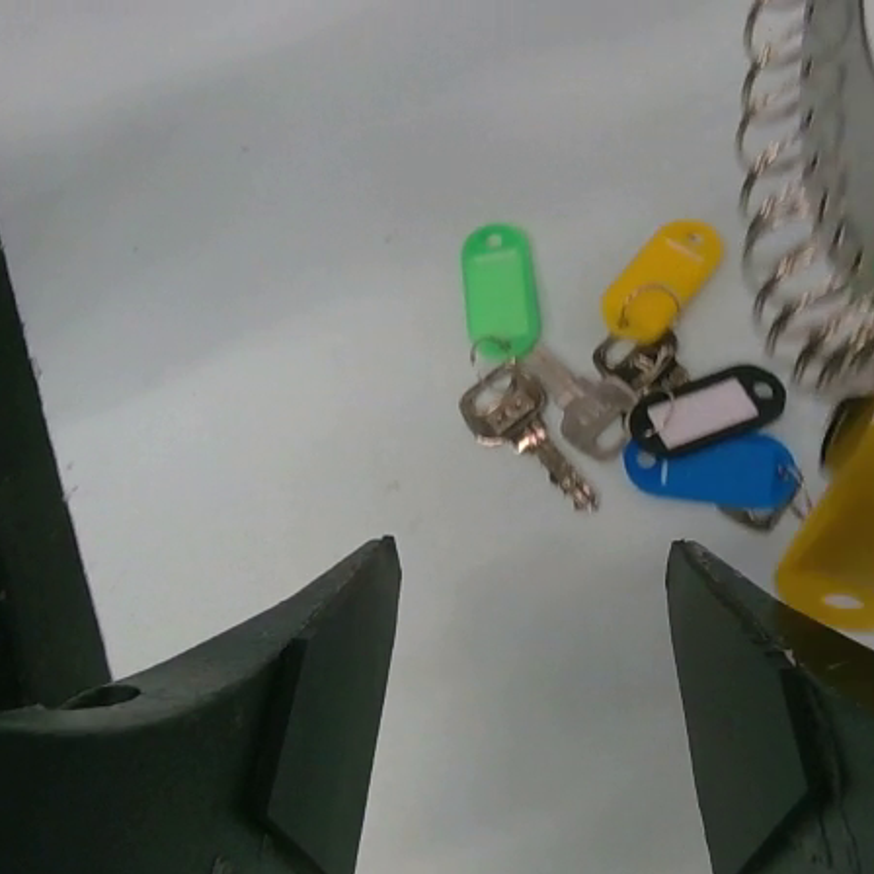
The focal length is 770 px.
- Viewing this photo upside down, on which side of the green tag seen at column 496, row 258 does the yellow tag seen at column 681, row 254 appear: right or left?
- left
- If rows were numbered upward starting from the bottom edge, which of the blue tag seen at column 748, row 473 or the green tag seen at column 496, row 258 would be in a higher-numbered row?
- the green tag
- Tap the yellow tag seen at column 681, row 254 on its right side, camera view. Does the yellow tag seen at column 681, row 254 end up farther or closer, relative to the green tag seen at column 496, row 258?
- closer
- If we cropped this photo down to only its right half, would the blue tag seen at column 748, row 473 still be in it?
- yes
